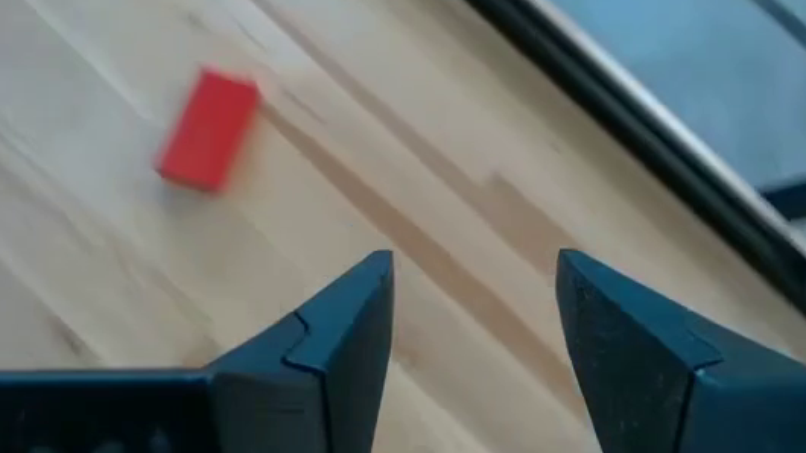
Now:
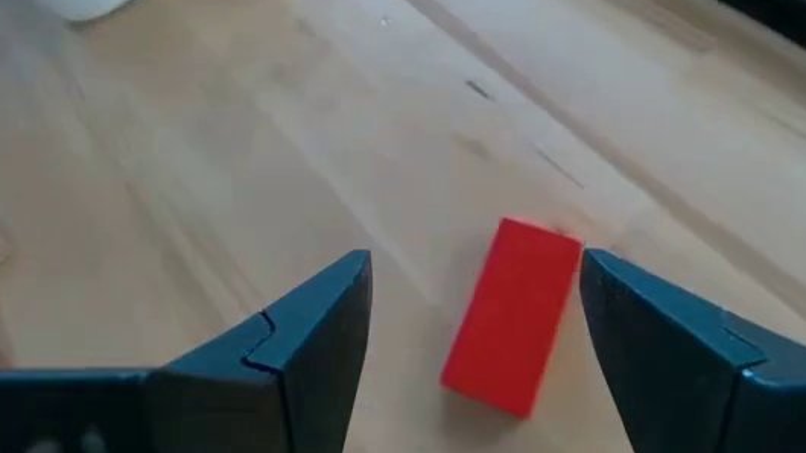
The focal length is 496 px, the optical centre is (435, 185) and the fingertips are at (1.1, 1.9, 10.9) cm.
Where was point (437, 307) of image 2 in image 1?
[149, 121]
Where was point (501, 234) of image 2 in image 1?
[204, 83]
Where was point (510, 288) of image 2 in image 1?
[206, 114]
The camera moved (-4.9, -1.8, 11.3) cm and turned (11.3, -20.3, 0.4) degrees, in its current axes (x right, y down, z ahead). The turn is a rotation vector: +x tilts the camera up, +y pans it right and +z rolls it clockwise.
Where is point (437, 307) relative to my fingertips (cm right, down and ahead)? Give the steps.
Same point in image 1: (149, 121)
Lens distortion: small
Corrected for the turn = (149, 121) rotated by (-11.3, 20.3, -0.4) degrees = (352, 223)
Shift in x = 352 − 437 = -85 px
Pixels from centre = 352 − 435 = -83 px
Depth = (focal length × move right − pixels from centre × move ahead) ÷ shift = (496 × (-4.9) − (-83) × 11.3) ÷ (-85) = (-2430.4 − (-937.9)) ÷ (-85) = -1492.5 ÷ (-85) = 17.6 cm
Right of the camera = (x − centre x) × depth ÷ focal length = (437 − 435) × 17.6 ÷ 496 = 0.1 cm
Down from the camera = (y − centre y) × depth ÷ focal length = (307 − 185) × 17.6 ÷ 496 = 4.3 cm
From the fingertips = (right, down, depth) − fingertips = (0.1, 4.3, 17.6) − (1.1, 1.9, 10.9) = (-1.0, 2.4, 6.7) cm
Would the fingertips close on that exact spot? no
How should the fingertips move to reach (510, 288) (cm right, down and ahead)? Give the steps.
Same point in image 1: (206, 114)
Lens distortion: small
Corrected for the turn = (206, 114) rotated by (-11.3, 20.3, -0.4) degrees = (397, 216)
Shift in x = 397 − 510 = -113 px
Pixels from centre = 397 − 435 = -38 px
Depth = (focal length × move right − pixels from centre × move ahead) ÷ shift = (496 × (-4.9) − (-38) × 11.3) ÷ (-113) = (-2430.4 − (-429.4)) ÷ (-113) = -2001 ÷ (-113) = 17.7 cm
Right of the camera = (x − centre x) × depth ÷ focal length = (510 − 435) × 17.7 ÷ 496 = 2.7 cm
Down from the camera = (y − centre y) × depth ÷ focal length = (288 − 185) × 17.7 ÷ 496 = 3.7 cm
From the fingertips = (right, down, depth) − fingertips = (2.7, 3.7, 17.7) − (1.1, 1.9, 10.9) = (1.6, 1.8, 6.8) cm
Would the fingertips close on that exact spot? no
